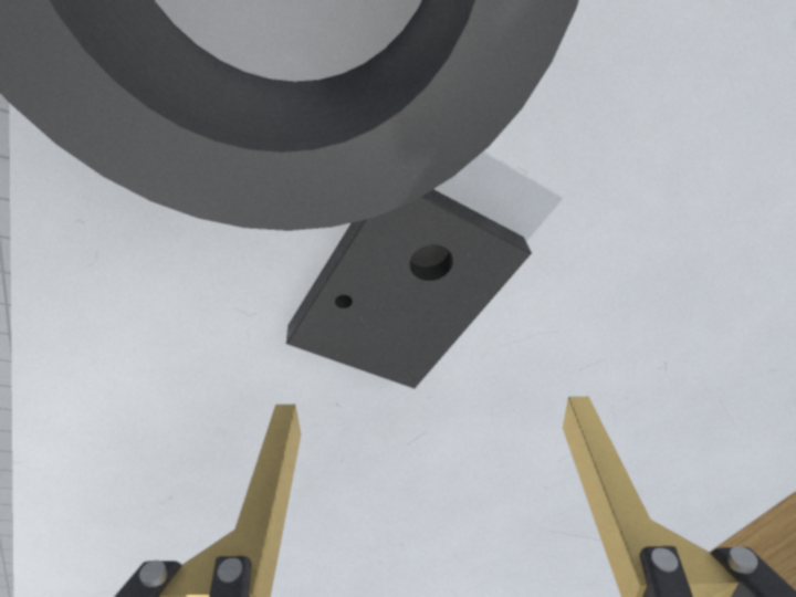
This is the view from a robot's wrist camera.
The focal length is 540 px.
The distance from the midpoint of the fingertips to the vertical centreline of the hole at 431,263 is 1.8 cm.
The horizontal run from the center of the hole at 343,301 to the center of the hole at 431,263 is 3.3 cm.
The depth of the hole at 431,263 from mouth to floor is 0.8 cm.
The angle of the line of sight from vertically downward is 39°.
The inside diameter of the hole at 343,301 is 0.6 cm.
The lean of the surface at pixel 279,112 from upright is 0°.
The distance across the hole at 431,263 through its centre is 1.5 cm.
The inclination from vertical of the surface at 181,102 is 0°.
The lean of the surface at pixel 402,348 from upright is 90°.
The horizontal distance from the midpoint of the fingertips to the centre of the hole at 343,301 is 2.3 cm.
